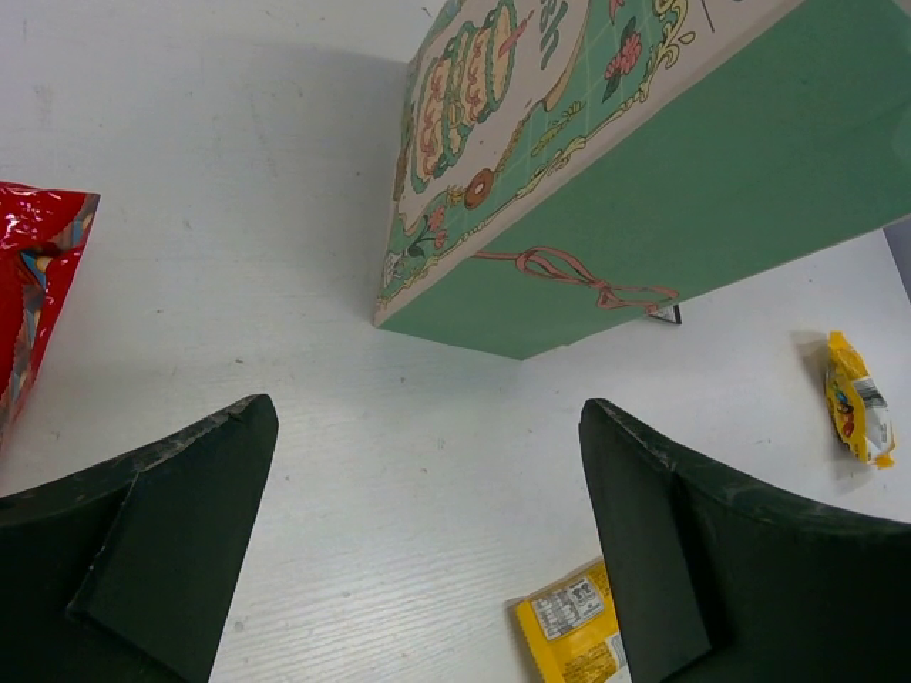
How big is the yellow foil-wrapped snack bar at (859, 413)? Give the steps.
True span ≈ 12.4 cm
Opposite edges: (833, 332), (877, 465)
Span in pixels = √((877 - 833)² + (465 - 332)²) = 140 px
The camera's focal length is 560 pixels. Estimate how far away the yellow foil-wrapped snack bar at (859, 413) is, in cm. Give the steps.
Depth = focal length · true span / span in pixels = 560 · 12.4 / 140 = 49.6 cm
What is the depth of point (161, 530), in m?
0.09
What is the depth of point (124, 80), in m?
0.31
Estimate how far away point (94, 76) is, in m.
0.31
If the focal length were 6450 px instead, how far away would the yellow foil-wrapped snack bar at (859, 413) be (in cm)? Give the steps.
Depth = focal length · true span / span in pixels = 6450 · 12.4 / 140 = 571.3 cm
